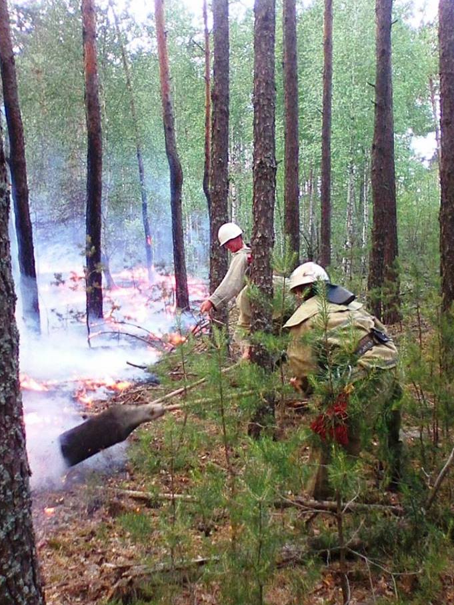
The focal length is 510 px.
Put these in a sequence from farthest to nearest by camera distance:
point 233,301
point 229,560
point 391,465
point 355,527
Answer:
point 233,301
point 391,465
point 355,527
point 229,560

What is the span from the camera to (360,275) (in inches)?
547

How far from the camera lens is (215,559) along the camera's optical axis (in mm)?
2538

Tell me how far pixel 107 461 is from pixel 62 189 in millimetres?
20390

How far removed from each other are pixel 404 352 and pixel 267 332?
4.13 feet

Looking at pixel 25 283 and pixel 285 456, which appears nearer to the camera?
pixel 285 456

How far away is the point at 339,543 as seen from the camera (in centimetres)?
251

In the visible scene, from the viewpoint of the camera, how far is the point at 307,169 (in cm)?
2493

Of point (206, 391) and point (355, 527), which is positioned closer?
point (355, 527)

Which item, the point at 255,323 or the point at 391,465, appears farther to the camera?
the point at 255,323

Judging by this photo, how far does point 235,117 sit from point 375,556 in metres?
25.2

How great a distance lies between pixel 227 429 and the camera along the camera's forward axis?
3.84 metres

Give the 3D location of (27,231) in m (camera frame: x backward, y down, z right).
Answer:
(-10.22, -1.43, -4.01)

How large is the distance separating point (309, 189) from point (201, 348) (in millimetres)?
17683

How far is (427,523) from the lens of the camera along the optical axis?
9.29 ft

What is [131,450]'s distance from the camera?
438 cm

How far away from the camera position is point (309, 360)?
3594 millimetres

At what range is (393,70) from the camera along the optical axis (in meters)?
21.6

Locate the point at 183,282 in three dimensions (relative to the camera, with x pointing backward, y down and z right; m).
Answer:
(-13.53, -0.53, -1.17)

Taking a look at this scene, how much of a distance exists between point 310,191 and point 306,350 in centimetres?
2073

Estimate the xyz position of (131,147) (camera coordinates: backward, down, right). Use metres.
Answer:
(-24.31, -7.43, -4.60)

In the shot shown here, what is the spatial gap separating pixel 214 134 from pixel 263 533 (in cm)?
747

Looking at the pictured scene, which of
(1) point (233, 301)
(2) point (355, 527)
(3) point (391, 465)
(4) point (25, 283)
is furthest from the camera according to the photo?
(1) point (233, 301)
